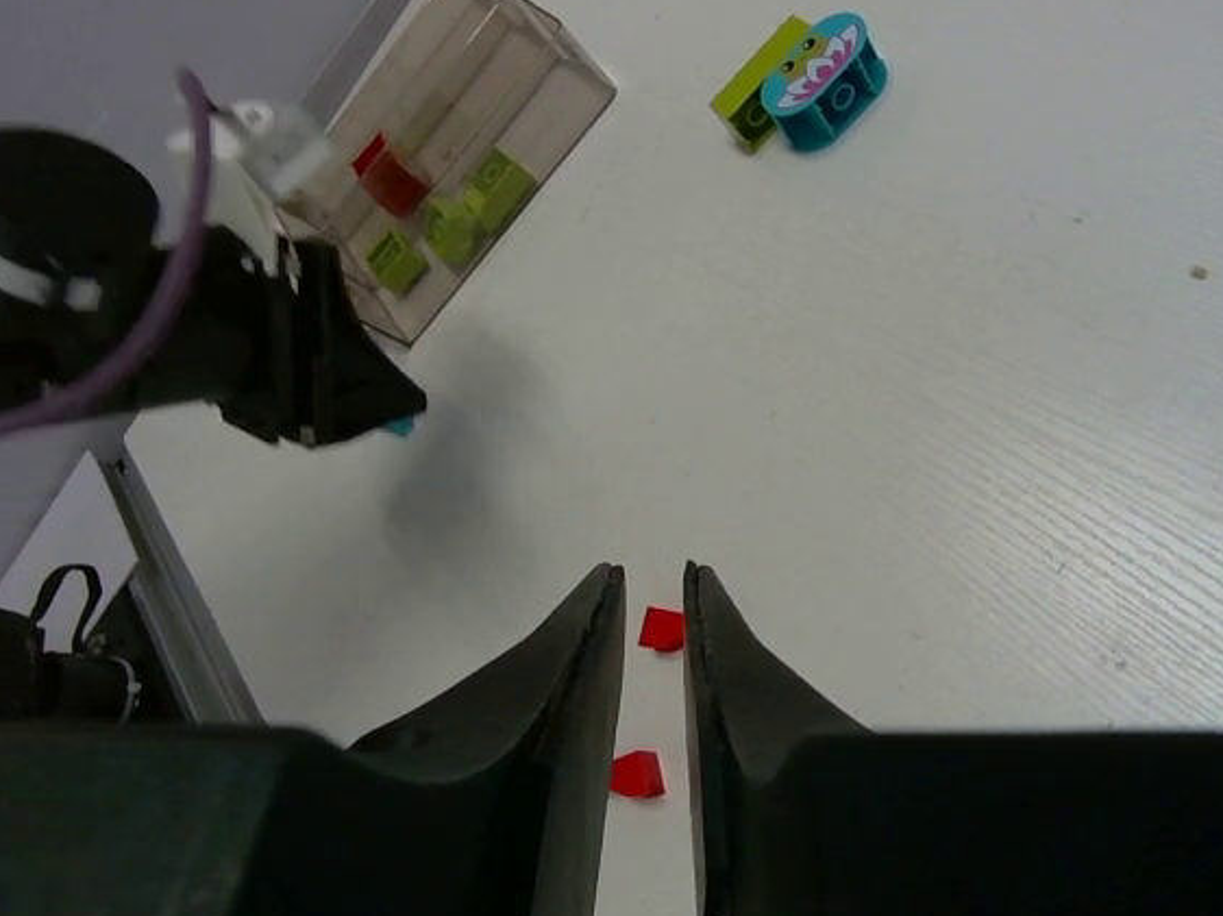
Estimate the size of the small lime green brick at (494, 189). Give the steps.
Real span ≈ 4.3 cm
Opposite edges: (472, 212), (518, 166)
Span in the image = √((518 − 472)² + (212 − 166)²) = 65 px
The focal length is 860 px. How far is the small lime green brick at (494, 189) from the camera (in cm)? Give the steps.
Depth = focal length × real span / span in the image = 860 × 4.3 / 65 = 56.9 cm
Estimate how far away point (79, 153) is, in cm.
30.0
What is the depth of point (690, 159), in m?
0.502
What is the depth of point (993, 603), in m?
0.336
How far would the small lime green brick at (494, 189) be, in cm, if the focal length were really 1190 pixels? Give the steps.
Depth = focal length × real span / span in the image = 1190 × 4.3 / 65 = 78.7 cm
